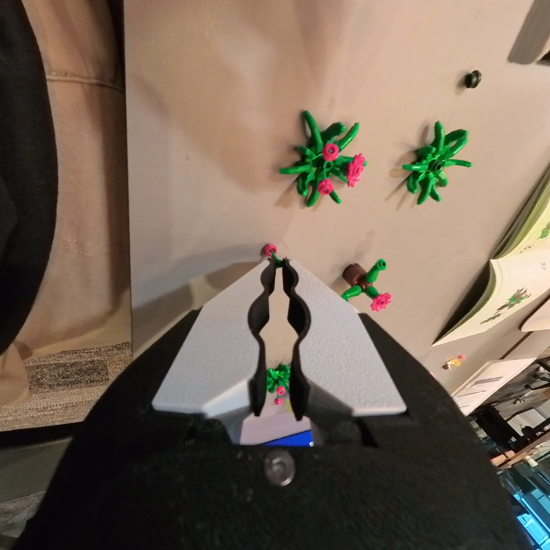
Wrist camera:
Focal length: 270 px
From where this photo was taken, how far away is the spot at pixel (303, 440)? 34.3 centimetres
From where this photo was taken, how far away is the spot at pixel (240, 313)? 9.3 centimetres
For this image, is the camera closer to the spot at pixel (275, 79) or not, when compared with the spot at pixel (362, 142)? Yes
